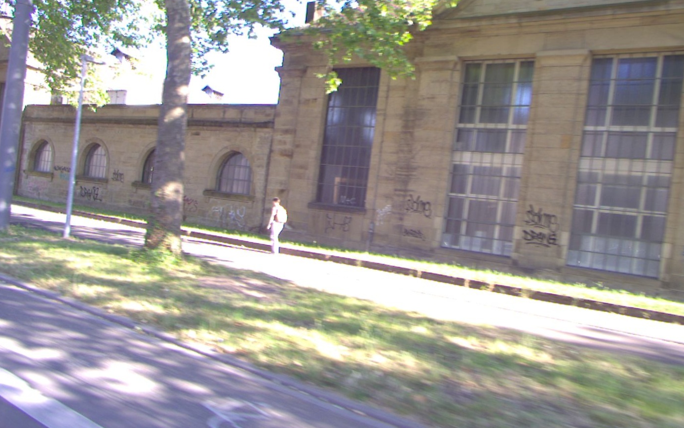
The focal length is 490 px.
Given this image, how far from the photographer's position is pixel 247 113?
21801 mm

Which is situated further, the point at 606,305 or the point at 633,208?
the point at 633,208

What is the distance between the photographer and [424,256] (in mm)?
16464

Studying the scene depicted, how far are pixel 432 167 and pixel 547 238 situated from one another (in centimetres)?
444

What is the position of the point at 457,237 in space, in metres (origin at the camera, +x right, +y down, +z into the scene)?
(3.96, 0.76, 16.36)

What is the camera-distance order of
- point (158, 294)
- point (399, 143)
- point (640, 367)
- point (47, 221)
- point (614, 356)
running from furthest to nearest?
1. point (47, 221)
2. point (399, 143)
3. point (158, 294)
4. point (614, 356)
5. point (640, 367)

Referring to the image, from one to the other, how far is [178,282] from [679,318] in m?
10.1

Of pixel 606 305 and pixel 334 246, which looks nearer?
pixel 606 305

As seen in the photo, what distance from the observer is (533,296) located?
11.5m

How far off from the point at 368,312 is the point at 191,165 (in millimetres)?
17849

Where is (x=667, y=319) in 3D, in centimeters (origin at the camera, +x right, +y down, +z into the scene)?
(702, 217, 996)

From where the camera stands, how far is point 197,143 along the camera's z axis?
76.4 feet

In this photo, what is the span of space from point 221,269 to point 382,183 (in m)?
8.97

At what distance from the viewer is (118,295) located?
24.0 feet

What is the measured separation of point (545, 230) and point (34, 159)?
98.9 ft

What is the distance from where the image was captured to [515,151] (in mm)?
15484

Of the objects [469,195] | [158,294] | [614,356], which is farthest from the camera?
[469,195]

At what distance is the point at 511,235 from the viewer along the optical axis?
50.5 ft

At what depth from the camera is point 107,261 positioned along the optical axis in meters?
9.78

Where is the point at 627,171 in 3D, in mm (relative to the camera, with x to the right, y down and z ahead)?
(8415, -1213, 13875)

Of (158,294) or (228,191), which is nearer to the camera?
(158,294)

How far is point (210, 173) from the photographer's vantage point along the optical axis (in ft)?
74.5

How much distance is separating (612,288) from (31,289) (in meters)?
13.7
